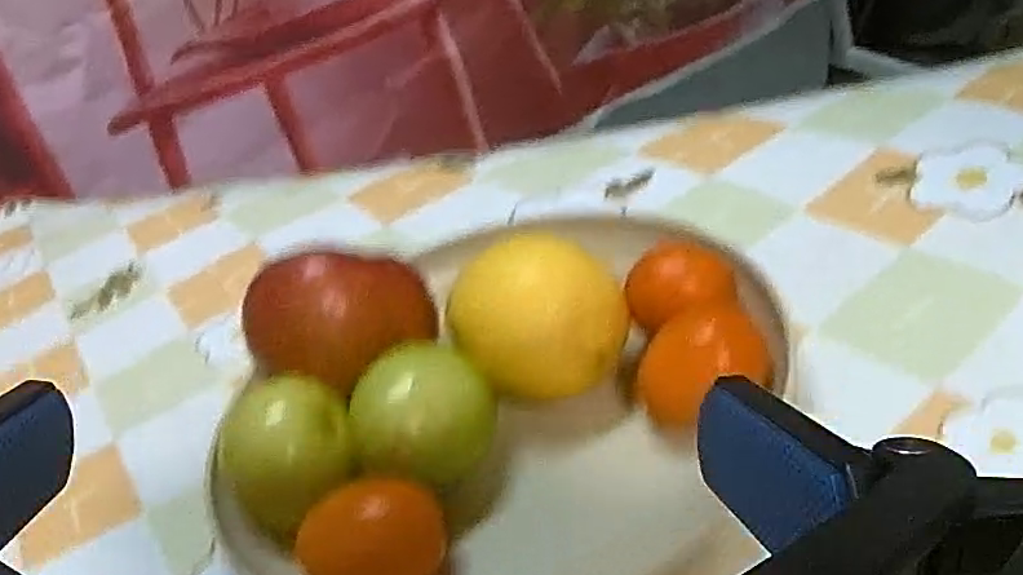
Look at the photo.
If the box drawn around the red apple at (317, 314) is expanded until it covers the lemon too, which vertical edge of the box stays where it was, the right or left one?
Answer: left
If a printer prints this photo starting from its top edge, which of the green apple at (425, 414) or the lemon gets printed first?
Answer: the lemon
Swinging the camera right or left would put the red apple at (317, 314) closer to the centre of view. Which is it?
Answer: left
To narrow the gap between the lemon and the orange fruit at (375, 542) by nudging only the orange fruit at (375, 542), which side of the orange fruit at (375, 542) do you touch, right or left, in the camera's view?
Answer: left
